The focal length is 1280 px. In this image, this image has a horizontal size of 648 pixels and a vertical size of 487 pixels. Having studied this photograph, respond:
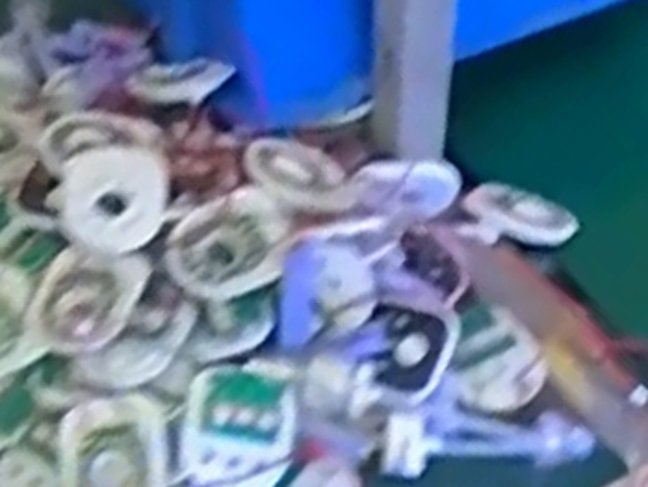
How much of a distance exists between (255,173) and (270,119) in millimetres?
46

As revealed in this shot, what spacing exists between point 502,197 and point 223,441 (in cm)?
22.5

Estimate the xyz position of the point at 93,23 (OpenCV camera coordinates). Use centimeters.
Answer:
(-14.2, -13.5, 80.2)

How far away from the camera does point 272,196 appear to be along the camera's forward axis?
631 millimetres

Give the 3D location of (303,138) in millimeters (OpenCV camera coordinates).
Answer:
(-11, -57, 713)

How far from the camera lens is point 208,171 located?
26.54 inches

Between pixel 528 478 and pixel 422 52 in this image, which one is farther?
pixel 422 52

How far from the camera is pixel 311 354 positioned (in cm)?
60.9

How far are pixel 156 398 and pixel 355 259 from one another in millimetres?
116

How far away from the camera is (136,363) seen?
593 millimetres

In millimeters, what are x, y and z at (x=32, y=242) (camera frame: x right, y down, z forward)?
(-145, 0, 637)

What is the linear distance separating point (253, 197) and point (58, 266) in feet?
0.327

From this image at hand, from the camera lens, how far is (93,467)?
57.7 centimetres

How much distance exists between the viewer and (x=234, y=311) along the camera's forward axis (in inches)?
23.92

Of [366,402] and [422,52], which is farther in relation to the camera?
[422,52]

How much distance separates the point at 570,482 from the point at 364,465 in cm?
9.7

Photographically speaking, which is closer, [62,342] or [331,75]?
[62,342]

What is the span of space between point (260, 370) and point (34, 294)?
0.116 m

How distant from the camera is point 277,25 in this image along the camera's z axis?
648 millimetres

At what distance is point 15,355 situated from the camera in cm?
61.0

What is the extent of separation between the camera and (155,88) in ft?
2.248
